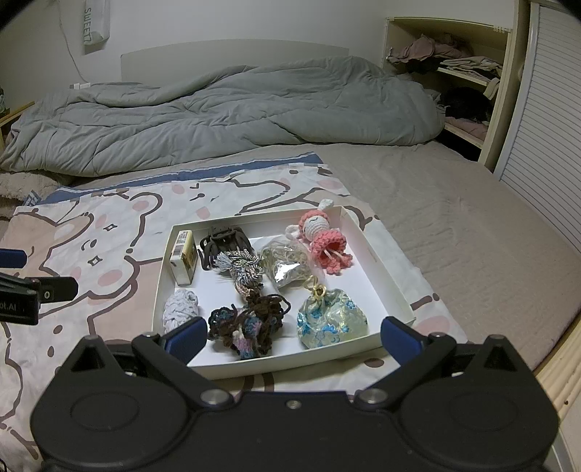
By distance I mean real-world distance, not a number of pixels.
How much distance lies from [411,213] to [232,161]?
0.52 metres

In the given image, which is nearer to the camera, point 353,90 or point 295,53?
point 353,90

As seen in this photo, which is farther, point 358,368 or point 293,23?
point 293,23

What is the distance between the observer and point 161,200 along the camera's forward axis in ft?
1.85

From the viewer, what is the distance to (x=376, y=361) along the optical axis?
30.4 cm

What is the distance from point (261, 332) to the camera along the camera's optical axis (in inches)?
11.50

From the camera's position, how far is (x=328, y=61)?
3.264 ft

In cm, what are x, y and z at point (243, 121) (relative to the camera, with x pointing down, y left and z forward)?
(-42.9, 17.1, 80.4)

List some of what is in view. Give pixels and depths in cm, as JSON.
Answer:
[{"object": "crochet doll", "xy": [321, 238], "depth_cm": 41.1}, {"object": "white tray", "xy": [376, 275], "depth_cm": 39.3}, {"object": "bear-print sheet", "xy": [91, 254], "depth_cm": 42.4}]

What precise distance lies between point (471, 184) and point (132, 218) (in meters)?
0.98

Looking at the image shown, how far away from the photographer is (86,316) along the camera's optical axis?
0.32 metres

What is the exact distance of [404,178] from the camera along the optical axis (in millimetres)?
735

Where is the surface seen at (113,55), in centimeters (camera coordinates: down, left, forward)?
(-92.8, 85.6, 78.9)

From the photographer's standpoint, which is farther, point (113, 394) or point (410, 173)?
point (410, 173)

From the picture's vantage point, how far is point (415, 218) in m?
0.59

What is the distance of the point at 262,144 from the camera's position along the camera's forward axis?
844mm

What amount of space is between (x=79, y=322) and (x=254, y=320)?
295 mm

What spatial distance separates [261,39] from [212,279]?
47.88 inches
